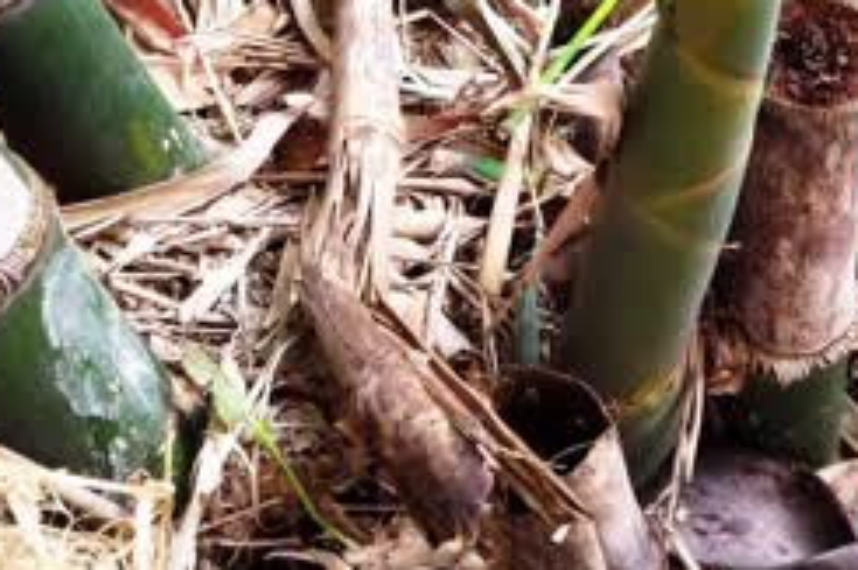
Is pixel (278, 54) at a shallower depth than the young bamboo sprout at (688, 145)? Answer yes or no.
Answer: No
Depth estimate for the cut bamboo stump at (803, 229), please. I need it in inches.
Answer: 45.7
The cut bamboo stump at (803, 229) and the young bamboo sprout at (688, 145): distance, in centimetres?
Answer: 10.8
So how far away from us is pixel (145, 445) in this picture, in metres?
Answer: 1.188
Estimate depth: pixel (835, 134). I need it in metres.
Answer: 1.128
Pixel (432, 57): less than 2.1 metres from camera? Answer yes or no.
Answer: Yes
